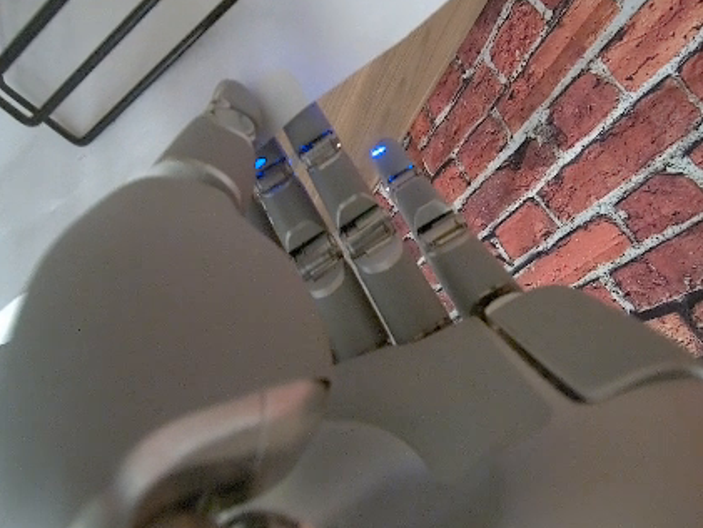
- pixel x=511, y=233 depth (from camera): 24 inches.
- nearer the camera, pixel x=675, y=289 or pixel x=458, y=171: Pixel x=675, y=289.
- distance pixel x=675, y=289 to pixel x=511, y=233: 8 inches.
- pixel x=458, y=171 ↔ pixel x=608, y=40 distance: 11 inches.
- pixel x=608, y=40 depth (from camera): 17 inches.
- point-to-point distance pixel x=448, y=127–pixel x=511, y=248: 9 inches.
- pixel x=448, y=127 depth from viewpoint: 26 inches.
- pixel x=511, y=248 distance from viewpoint: 24 inches.
